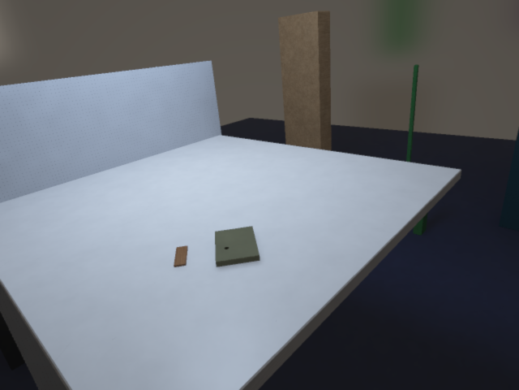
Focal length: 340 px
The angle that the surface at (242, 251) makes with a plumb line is 90 degrees.
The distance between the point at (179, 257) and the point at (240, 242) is 12.9 centimetres.
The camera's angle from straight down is 67 degrees.
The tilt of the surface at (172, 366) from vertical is 90 degrees.
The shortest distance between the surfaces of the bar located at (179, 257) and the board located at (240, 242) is 6.0 centimetres.
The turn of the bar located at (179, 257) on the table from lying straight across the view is 82 degrees.
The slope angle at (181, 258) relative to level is 0 degrees.
